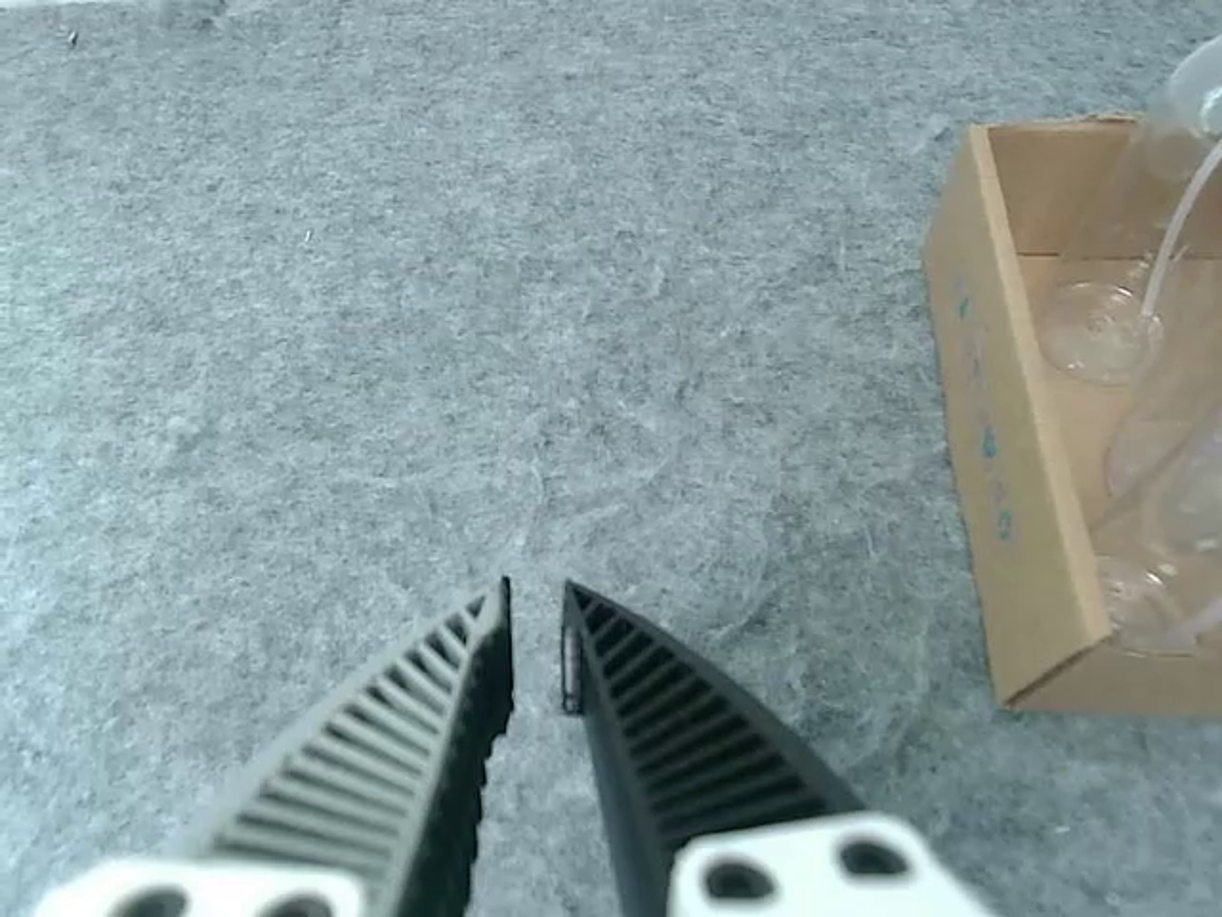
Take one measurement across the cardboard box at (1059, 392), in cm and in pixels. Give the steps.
Real span ≈ 14.3 cm
Endpoints: (1014, 127), (1115, 711)
Span in the image = √((1115 − 1014)² + (711 − 127)²) = 593 px
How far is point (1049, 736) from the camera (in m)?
0.19
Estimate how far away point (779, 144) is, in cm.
27.8
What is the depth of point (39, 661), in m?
0.22
